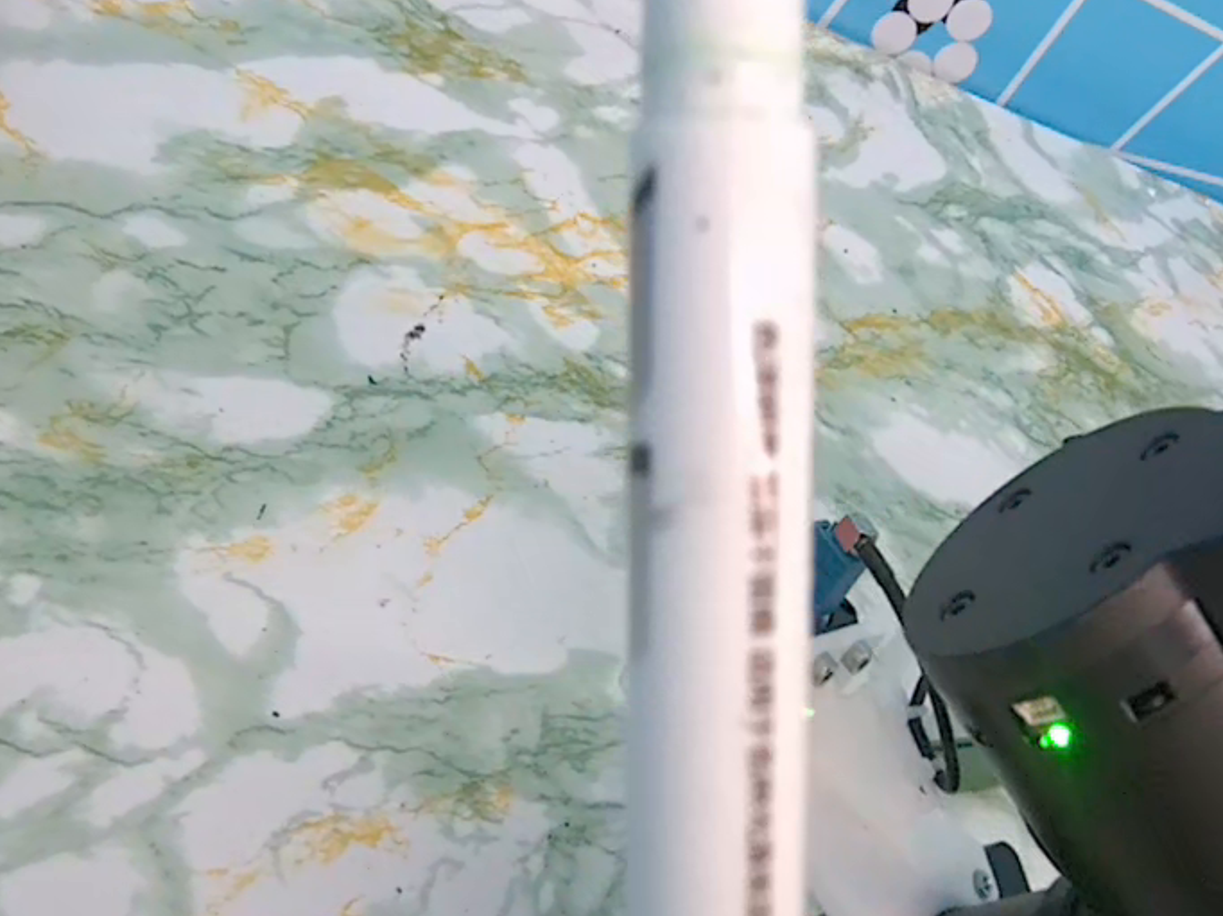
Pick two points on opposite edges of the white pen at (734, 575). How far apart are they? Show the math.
Physical span ≈ 1.0 cm
Edges: (632, 574), (810, 576)
Span in the image = √((810 − 632)² + (576 − 574)²) = 178 px
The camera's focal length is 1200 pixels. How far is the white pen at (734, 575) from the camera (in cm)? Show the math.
Depth = focal length × physical span ÷ span in the image = 1200 × 1.0 ÷ 178 = 6.7 cm
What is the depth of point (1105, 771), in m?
0.170
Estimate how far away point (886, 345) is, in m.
0.518
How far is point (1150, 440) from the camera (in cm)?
19.0
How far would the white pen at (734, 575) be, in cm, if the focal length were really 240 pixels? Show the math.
Depth = focal length × physical span ÷ span in the image = 240 × 1.0 ÷ 178 = 1.3 cm
